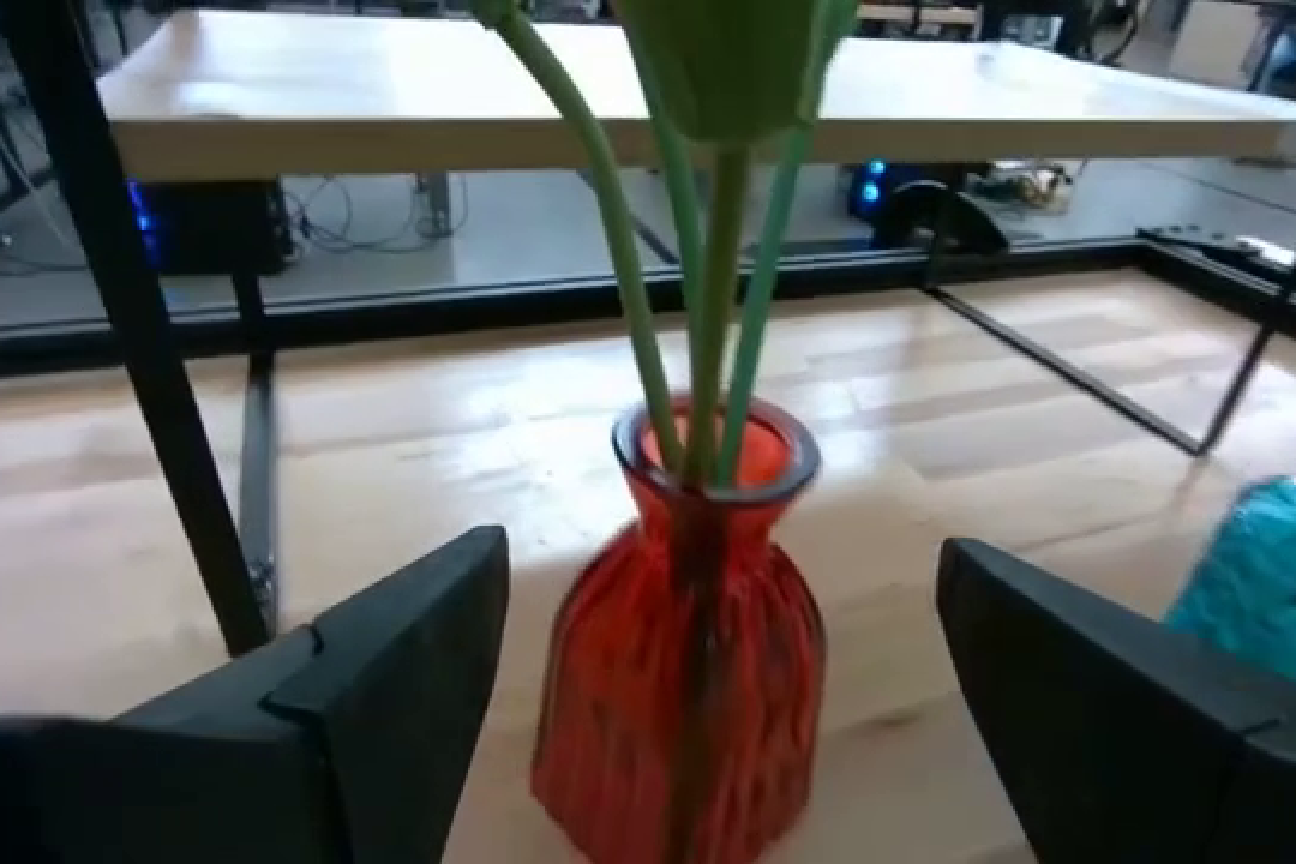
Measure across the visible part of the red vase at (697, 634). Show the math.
Physical size ≈ 5.7 cm
Endpoints: (557, 618), (824, 650)
Size in pixels = √((824 - 557)² + (650 - 618)²) = 269 px
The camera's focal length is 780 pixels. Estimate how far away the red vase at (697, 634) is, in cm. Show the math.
Distance from the camera = focal length × physical size / size in pixels = 780 × 5.7 / 269 = 16.5 cm
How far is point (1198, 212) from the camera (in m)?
3.68
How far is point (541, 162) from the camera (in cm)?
18.1
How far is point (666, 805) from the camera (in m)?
0.16
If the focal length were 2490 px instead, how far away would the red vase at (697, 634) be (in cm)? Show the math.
Distance from the camera = focal length × physical size / size in pixels = 2490 × 5.7 / 269 = 52.8 cm
